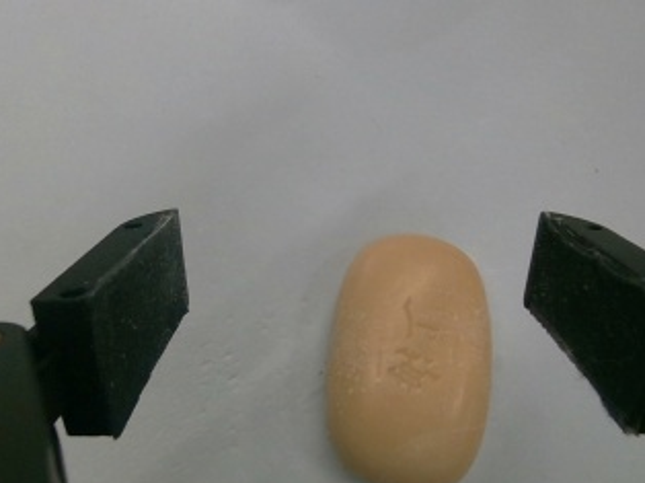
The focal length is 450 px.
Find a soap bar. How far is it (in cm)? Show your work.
Position in the image: (411, 356)
Edge pixels: (328, 358), (490, 368)
Apparent span = sqrt((490 - 328)**2 + (368 - 358)**2) = 162 px
Actual span ~ 5.6 cm
Distance = focal length * actual span / apparent span = 450 * 5.6 / 162 = 15.6 cm
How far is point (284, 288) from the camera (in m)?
0.187
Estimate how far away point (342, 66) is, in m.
0.231
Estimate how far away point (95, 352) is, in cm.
6.9
